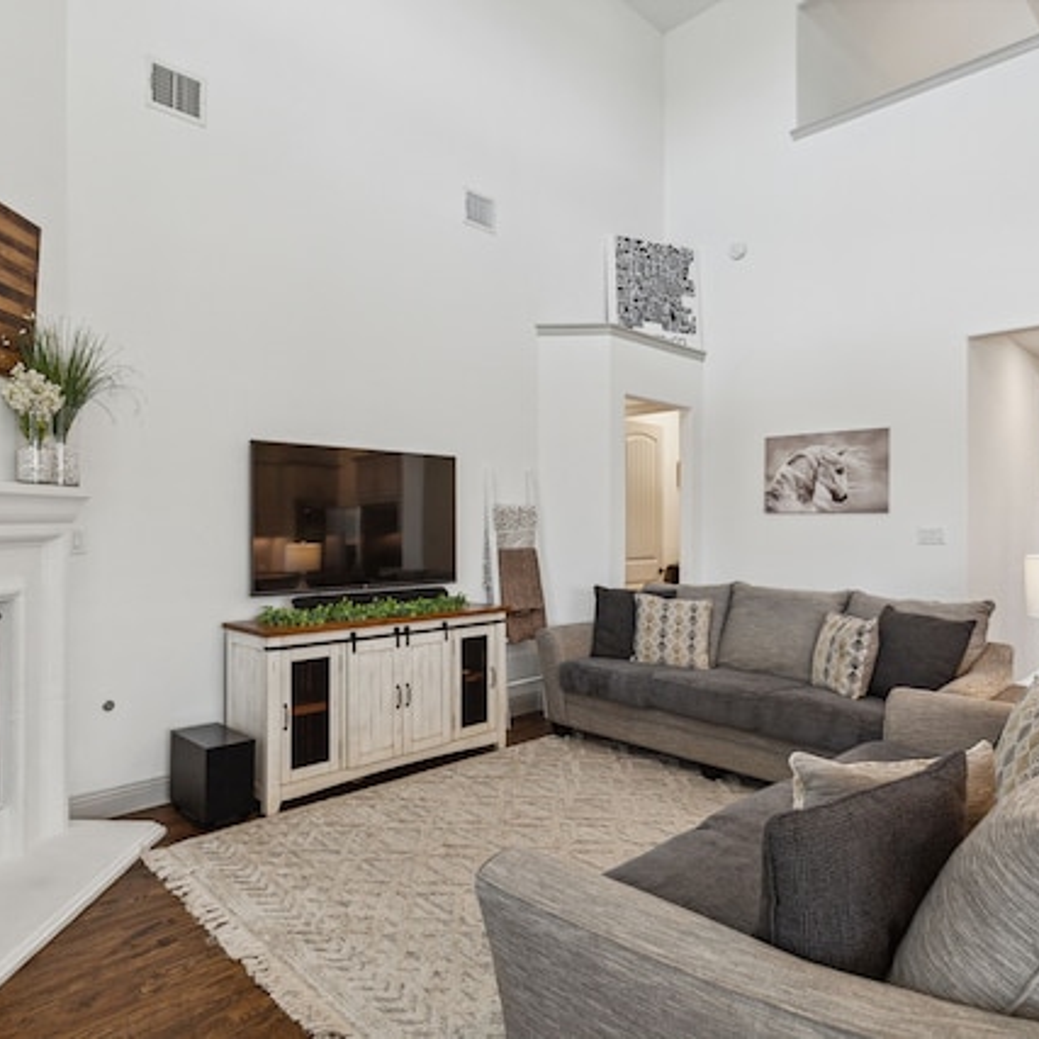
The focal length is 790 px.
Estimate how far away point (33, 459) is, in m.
2.932
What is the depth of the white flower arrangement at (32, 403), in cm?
291.0
